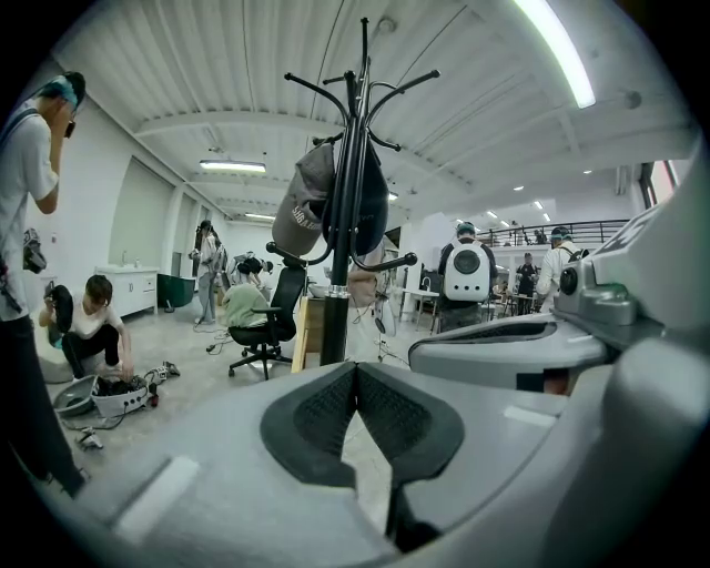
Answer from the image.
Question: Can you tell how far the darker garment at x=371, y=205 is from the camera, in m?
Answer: 0.37

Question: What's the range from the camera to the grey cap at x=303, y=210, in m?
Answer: 0.31

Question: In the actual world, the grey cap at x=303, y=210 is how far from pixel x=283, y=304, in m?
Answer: 1.41

